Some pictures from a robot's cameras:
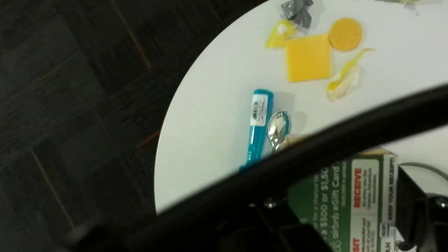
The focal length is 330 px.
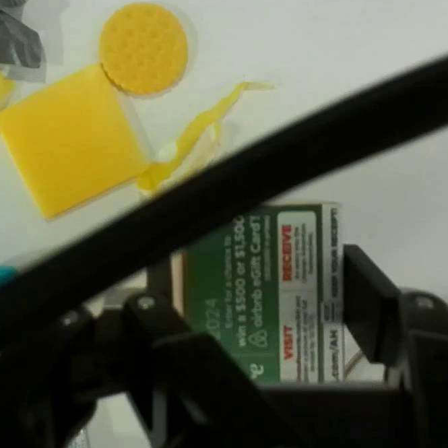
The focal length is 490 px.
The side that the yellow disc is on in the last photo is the left.
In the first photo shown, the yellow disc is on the right.
